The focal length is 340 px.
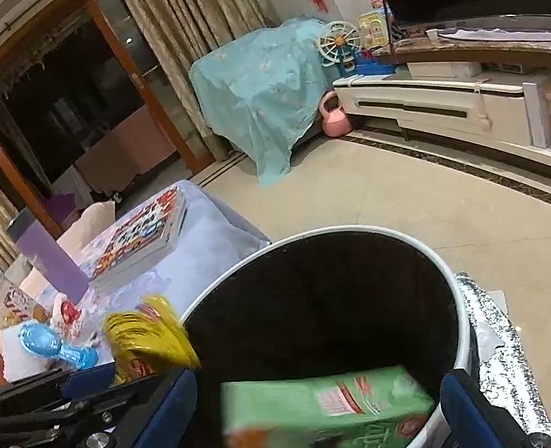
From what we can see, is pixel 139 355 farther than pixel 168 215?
No

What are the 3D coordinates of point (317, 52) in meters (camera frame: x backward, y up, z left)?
(-1.751, 0.987, -0.208)

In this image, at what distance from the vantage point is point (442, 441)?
0.105 metres

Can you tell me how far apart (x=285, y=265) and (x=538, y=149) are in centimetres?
101.3

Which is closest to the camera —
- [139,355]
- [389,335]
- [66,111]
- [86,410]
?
[86,410]

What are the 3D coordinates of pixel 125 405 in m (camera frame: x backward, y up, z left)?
(-0.129, -0.079, 0.072)

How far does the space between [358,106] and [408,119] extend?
1.214ft

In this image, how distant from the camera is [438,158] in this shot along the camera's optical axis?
1.259 meters

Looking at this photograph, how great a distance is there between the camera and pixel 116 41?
2319mm

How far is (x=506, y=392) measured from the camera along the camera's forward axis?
0.317 metres

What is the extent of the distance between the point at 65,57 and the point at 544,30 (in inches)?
152.35

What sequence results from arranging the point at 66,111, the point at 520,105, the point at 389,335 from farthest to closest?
1. the point at 66,111
2. the point at 520,105
3. the point at 389,335

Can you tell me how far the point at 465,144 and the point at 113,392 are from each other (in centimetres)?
139.2

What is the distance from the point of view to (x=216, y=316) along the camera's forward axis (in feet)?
0.857

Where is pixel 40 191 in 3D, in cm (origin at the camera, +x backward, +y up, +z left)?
(-288.6, 43.4, 242.6)

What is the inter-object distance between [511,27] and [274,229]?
4.051ft

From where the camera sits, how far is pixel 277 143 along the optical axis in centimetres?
186.5

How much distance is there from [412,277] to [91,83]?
3.860m

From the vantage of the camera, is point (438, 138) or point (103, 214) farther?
point (103, 214)

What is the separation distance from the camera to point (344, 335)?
28.9 cm

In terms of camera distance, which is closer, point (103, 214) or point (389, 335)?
point (389, 335)

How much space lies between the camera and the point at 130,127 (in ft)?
11.550

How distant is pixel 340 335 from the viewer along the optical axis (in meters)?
0.291
